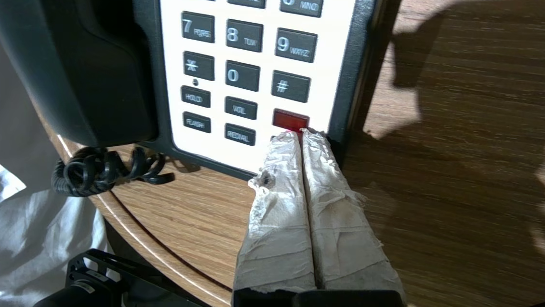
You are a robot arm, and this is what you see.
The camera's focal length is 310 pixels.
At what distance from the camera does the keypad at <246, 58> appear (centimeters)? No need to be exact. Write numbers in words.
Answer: Eleven centimetres.
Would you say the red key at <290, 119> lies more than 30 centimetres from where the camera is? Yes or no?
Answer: No.
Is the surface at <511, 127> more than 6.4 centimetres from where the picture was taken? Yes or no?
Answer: Yes.
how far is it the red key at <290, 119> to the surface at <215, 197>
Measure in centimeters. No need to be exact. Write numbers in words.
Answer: Nine centimetres.
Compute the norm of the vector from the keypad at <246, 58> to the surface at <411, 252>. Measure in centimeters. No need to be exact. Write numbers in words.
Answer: Twelve centimetres.
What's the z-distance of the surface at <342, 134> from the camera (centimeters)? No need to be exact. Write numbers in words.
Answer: Eleven centimetres.
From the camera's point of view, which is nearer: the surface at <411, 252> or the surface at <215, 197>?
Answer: The surface at <411, 252>.
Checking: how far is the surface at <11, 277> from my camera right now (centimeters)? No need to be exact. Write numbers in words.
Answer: Fifty-four centimetres.
